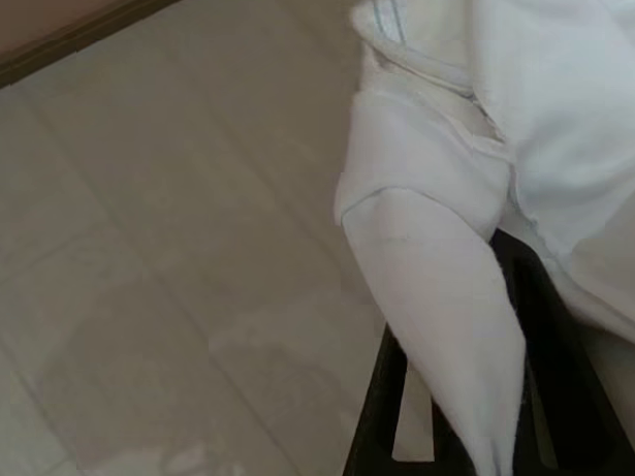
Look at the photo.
Q1. How long would a straight line from pixel [310, 454] to the dark skirting strip @ [40, 50] be in mm? Format: JSON
A1. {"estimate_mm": 668}

Q2. From where the camera stands, is pixel [300, 14] or pixel [75, 310] closer? Format: JSON
A2. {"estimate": "pixel [75, 310]"}

Q3. Depth estimate for the dark skirting strip @ [40, 50], please. (Unit: mm) Format: JSON
A3. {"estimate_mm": 1005}

Q4. Depth order question: does pixel [7, 207] come after pixel [59, 463] going away from the camera? Format: JSON
A4. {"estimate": true}

Q5. From this vantage point, how far off is pixel [256, 248] in mm? Format: JSON
A5. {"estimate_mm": 903}

Q6. What's the depth of pixel [310, 454] in this frame in mm? Format: JSON
A6. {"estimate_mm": 793}

